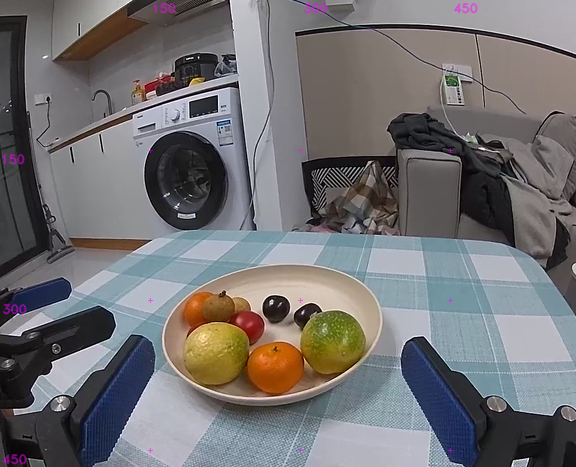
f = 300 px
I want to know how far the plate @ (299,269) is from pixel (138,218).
161.9 cm
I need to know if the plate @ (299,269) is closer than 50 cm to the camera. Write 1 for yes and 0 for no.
1
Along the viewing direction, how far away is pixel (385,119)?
149.5 cm
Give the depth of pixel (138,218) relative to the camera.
166.7 cm
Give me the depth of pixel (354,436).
15.9 cm
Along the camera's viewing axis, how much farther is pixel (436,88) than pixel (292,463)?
119.0 cm
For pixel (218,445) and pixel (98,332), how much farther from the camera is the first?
3.1 cm
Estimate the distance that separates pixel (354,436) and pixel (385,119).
161.2 cm
